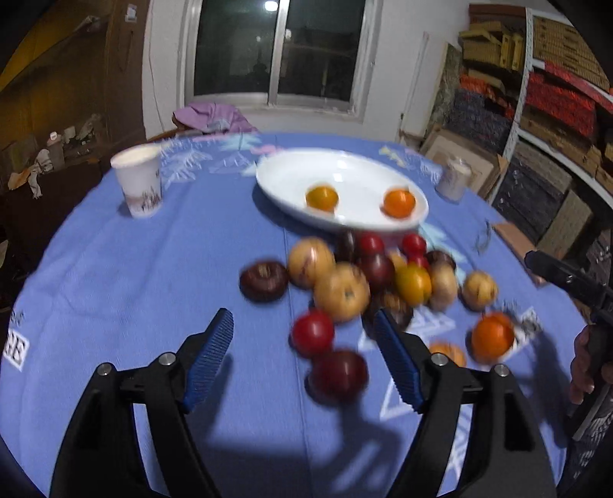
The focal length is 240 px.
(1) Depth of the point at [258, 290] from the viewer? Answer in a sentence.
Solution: I'd estimate 18 cm.
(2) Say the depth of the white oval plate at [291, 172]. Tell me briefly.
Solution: Approximately 37 cm.
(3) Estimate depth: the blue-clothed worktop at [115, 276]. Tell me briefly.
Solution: Estimated at 18 cm.
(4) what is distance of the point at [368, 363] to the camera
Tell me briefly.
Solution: Looks like 16 cm.
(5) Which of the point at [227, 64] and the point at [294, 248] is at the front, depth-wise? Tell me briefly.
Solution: Going with the point at [294, 248].
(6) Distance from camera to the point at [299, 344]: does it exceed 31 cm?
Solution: no
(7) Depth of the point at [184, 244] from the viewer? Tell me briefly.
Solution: Roughly 23 cm from the viewpoint.
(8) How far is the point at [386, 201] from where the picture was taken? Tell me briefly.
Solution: Roughly 30 cm from the viewpoint.
